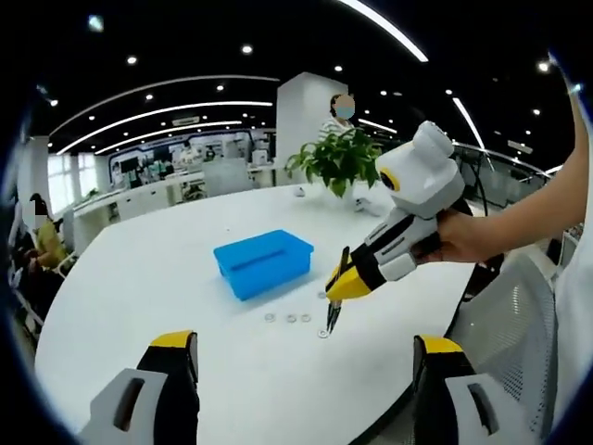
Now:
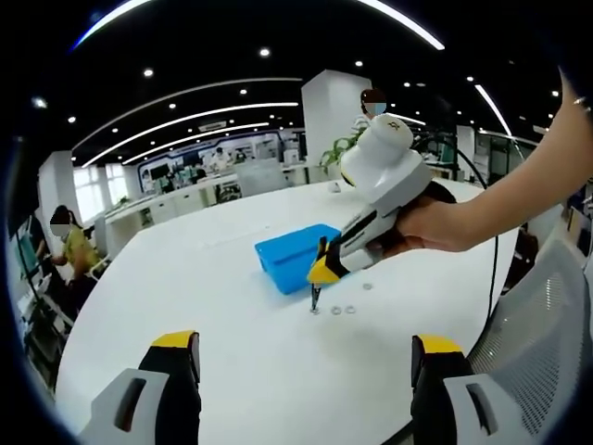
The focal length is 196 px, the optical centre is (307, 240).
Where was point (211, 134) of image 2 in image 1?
[183, 129]
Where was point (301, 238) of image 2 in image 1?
[259, 244]
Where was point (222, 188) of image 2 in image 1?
[189, 186]
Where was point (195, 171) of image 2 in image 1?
[165, 166]
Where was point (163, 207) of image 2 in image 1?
[130, 202]
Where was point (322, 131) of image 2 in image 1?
[294, 132]
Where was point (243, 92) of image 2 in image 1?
[220, 88]
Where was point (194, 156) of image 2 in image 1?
[164, 150]
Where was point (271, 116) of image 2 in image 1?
[245, 114]
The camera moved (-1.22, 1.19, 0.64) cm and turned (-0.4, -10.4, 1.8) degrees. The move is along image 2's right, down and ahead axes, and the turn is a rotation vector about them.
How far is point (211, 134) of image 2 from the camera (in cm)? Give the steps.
Match in image 1: (183, 129)
Lens distortion: too large to triangulate
Depth: about 422.5 cm
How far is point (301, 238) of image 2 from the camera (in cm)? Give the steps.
Match in image 1: (259, 244)
Lens distortion: small
With the camera's turn undone = (259, 244) rotated by (0.4, 10.4, -1.8) degrees = (296, 243)
Disparity in x = 296 - 301 = -5 px, too small to triangulate
Depth: about 43.0 cm
